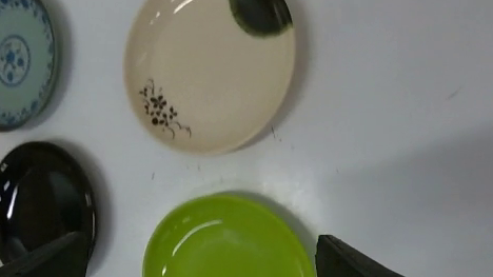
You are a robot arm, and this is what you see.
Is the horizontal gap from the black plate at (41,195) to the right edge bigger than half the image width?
yes

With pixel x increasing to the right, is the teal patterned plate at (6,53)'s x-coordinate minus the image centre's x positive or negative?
negative

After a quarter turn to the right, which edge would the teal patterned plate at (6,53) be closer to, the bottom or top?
top

